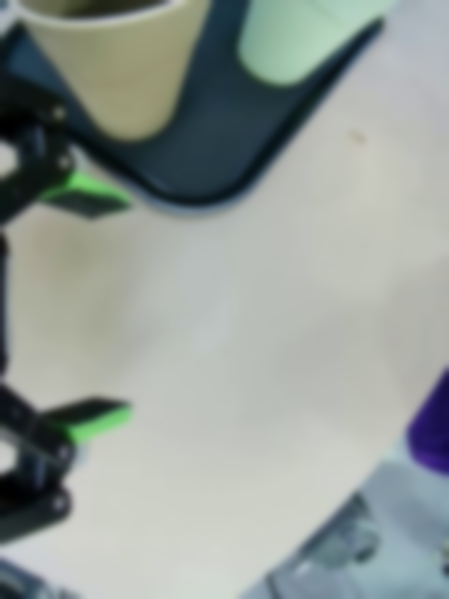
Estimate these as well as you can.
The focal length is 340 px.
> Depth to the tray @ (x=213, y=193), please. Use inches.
Around 9.4 inches.
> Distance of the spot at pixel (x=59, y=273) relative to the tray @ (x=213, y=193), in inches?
About 5.1 inches, straight-line.
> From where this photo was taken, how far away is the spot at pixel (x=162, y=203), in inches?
I'd estimate 9.1 inches.
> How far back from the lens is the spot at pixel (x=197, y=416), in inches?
Close to 10.6 inches.
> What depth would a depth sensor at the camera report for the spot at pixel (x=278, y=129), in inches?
The spot at pixel (x=278, y=129) sits about 9.5 inches away.
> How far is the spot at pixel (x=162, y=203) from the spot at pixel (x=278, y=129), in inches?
Roughly 4.3 inches in a straight line.
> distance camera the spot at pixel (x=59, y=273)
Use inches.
The camera is 9.3 inches from the spot at pixel (x=59, y=273).
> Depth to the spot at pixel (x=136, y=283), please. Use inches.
Looks like 9.7 inches.
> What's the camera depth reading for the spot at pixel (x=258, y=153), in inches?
9.5 inches from the camera.
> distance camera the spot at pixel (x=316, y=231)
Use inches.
Estimated at 10.3 inches.
